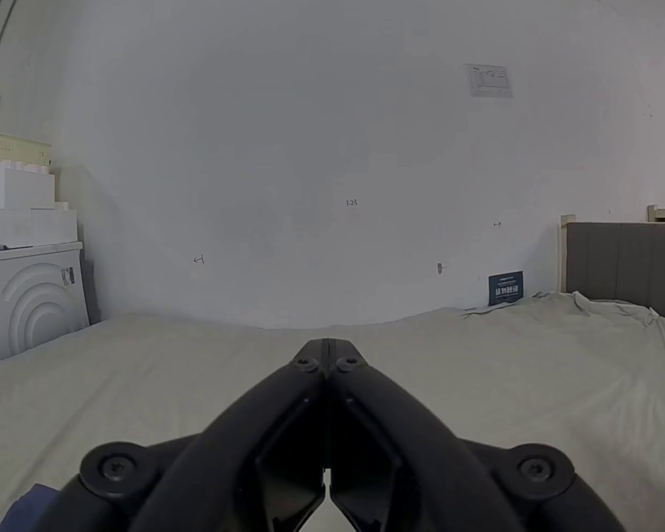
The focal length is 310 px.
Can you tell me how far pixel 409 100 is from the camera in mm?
1073

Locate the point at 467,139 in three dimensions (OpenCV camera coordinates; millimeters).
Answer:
(562, -501, 1093)

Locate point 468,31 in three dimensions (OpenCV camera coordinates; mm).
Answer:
(638, -1031, 1005)

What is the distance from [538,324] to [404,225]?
0.615 meters

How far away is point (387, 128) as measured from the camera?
1095mm

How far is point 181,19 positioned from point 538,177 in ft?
6.103

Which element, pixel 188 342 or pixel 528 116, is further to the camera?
pixel 528 116

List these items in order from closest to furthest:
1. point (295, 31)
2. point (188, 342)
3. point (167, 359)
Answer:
point (167, 359)
point (188, 342)
point (295, 31)

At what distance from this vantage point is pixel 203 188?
3.762 feet

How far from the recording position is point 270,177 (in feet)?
3.722

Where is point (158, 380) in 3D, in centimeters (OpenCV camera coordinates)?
(-43.5, 31.2, 67.6)

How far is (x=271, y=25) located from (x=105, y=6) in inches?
46.49

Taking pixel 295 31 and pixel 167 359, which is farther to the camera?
pixel 295 31

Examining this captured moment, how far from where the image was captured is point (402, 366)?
76.7cm

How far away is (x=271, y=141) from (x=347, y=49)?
1.679 feet

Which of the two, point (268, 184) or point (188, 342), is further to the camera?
point (268, 184)

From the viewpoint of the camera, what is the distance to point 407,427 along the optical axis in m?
0.068

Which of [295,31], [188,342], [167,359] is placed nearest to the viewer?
[167,359]

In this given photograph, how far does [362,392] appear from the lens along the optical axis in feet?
0.274

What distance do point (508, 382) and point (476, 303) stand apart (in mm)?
639

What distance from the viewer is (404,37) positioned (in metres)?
1.023

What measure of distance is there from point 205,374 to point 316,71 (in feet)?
3.808

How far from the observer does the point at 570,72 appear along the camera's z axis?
39.87 inches
